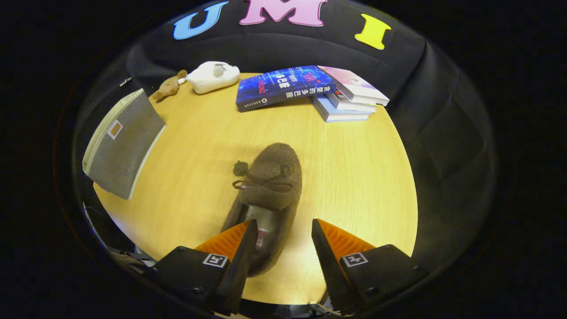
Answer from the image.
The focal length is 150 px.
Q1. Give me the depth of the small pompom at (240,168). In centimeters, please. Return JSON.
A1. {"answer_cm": 26.9}

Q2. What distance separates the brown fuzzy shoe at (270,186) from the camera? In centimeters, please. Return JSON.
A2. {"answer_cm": 17.7}

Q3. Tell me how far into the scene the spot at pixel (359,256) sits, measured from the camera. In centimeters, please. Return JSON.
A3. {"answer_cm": 6.5}

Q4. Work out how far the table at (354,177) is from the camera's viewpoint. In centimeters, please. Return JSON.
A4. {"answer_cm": 27.0}

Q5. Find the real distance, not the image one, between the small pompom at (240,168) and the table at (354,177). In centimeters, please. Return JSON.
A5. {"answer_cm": 22.6}

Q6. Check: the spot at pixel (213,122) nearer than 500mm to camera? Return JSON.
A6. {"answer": true}

